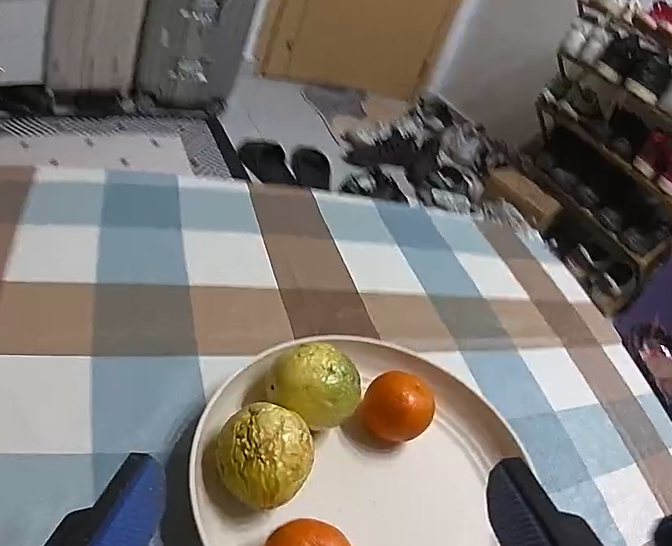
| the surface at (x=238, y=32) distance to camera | 1.68 m |
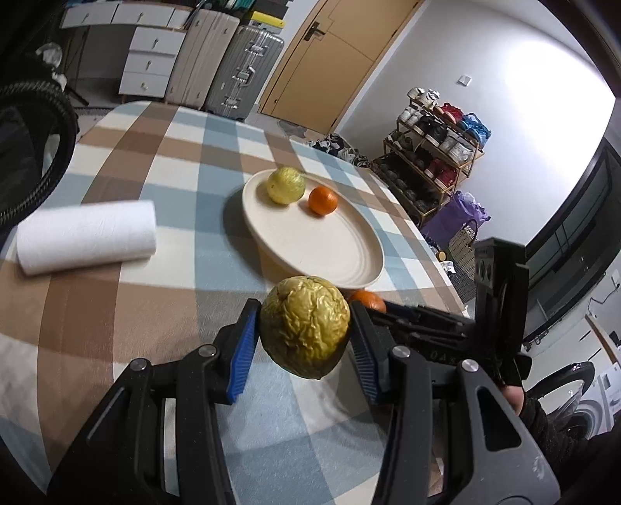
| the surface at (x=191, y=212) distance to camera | 0.25 m |
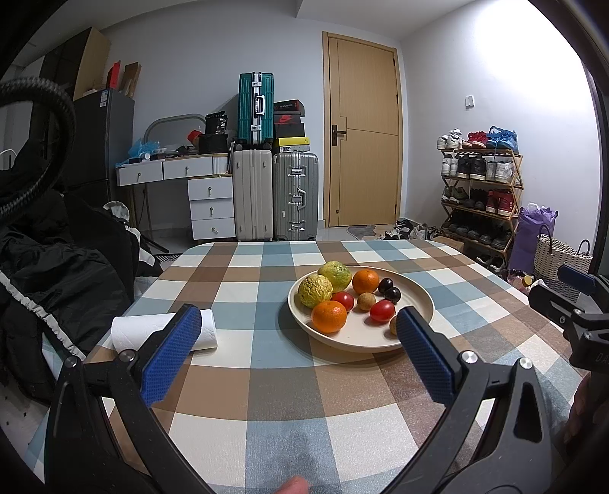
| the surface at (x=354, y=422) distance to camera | 0.16 m |
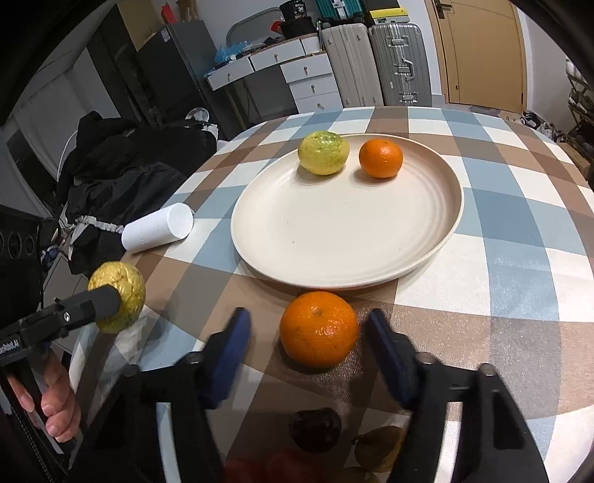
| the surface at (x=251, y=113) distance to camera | 2.17 m |
